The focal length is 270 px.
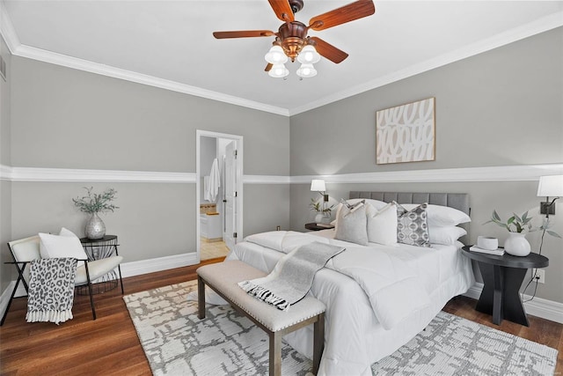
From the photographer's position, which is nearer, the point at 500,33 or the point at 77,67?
the point at 500,33

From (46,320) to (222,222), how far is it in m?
3.84

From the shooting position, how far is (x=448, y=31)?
262 centimetres

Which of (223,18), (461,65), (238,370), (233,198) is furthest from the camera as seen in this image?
(233,198)

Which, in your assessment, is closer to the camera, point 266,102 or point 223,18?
point 223,18

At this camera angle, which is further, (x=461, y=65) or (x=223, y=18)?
(x=461, y=65)

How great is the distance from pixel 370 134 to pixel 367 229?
1.75 metres

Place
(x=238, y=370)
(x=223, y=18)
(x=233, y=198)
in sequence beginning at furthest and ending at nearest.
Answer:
(x=233, y=198)
(x=223, y=18)
(x=238, y=370)

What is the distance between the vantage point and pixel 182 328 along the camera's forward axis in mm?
2316

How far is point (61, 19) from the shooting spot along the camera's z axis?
2498mm

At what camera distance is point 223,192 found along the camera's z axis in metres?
5.91

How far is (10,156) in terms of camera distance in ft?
9.53

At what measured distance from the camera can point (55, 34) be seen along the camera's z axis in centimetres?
274

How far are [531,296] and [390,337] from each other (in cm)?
182

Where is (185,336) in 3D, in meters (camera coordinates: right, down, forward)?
(-0.79, 1.21, 2.20)

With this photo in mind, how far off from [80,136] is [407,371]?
4.11 meters

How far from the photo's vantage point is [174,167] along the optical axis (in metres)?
4.04

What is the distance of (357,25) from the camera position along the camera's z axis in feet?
8.31

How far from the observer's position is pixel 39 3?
2.28 metres

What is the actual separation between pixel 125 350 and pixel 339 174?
11.5ft

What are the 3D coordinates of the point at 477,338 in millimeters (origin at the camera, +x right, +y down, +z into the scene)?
(1578, 1213, 2168)

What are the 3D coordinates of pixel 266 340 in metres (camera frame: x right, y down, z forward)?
(-0.12, 1.21, 2.14)

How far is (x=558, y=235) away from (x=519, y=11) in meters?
1.97
